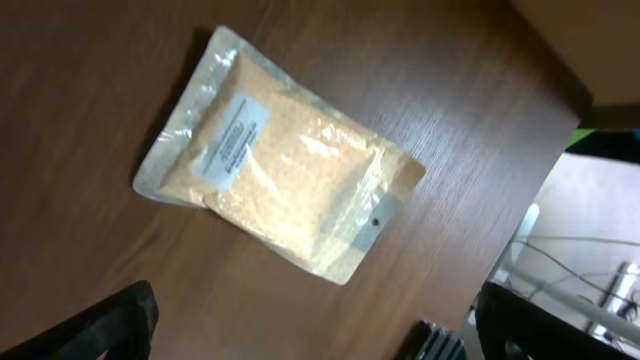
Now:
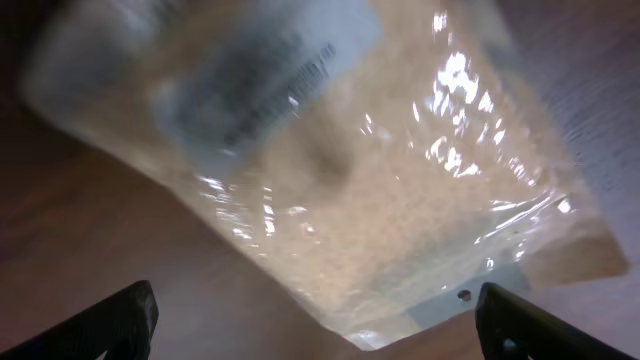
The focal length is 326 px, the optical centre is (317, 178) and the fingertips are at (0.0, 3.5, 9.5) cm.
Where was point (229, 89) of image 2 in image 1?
[223, 150]
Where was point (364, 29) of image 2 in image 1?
[263, 113]
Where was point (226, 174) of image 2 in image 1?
[231, 188]
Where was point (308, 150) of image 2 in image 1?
[261, 165]
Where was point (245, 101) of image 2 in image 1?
[230, 153]
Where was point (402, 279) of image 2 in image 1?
[334, 220]
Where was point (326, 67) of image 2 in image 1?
[255, 130]
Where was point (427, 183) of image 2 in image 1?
[318, 164]
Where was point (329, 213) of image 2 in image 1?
[283, 193]
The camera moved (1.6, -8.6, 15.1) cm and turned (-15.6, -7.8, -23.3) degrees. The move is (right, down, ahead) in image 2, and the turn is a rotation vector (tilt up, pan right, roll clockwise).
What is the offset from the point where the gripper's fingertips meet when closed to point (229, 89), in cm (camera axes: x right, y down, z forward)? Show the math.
Same point in image 1: (223, 150)
Lens distortion: small
With the camera's turn undone = (223, 150) rotated by (15.6, 7.8, 23.3) degrees = (301, 32)
Disparity in x = 301 − 229 = 72 px
Pixels from centre = 301 − 317 = -16 px
Depth = (focal length × move right − pixels from centre × move ahead) / disparity = (326 × 1.6 − (-16) × 15.1) / 72 = (521.6 − (-241.6)) / 72 = 763.2 / 72 = 10.6 cm
Right of the camera = (x − centre x) × depth / focal length = (229 − 317) × 10.6 / 326 = -2.9 cm
Down from the camera = (y − centre y) × depth / focal length = (89 − 178) × 10.6 / 326 = -2.9 cm
From the fingertips = (right, down, depth) − fingertips = (-2.9, -2.9, 10.6) − (0.0, 3.5, 9.5) = (-2.9, -6.4, 1.1) cm
Between the fingers? no
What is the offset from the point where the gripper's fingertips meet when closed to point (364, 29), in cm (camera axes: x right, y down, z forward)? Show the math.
Same point in image 1: (263, 113)
Lens distortion: small
With the camera's turn undone = (263, 113) rotated by (15.6, 7.8, 23.3) degrees = (356, 7)
Disparity in y = 7 − 29 = -22 px
Pixels from centre = 7 − 178 = -171 px
Depth = (focal length × move down − pixels from centre × move ahead) / disparity = (326 × (-8.6) − (-171) × 15.1) / (-22) = (-2803.6 − (-2582.1)) / (-22) = -221.5 / (-22) = 10.1 cm
Right of the camera = (x − centre x) × depth / focal length = (364 − 317) × 10.1 / 326 = 1.5 cm
Down from the camera = (y − centre y) × depth / focal length = (29 − 178) × 10.1 / 326 = -4.6 cm
From the fingertips = (right, down, depth) − fingertips = (1.5, -4.6, 10.1) − (0.0, 3.5, 9.5) = (1.5, -8.1, 0.6) cm
Between the fingers? no
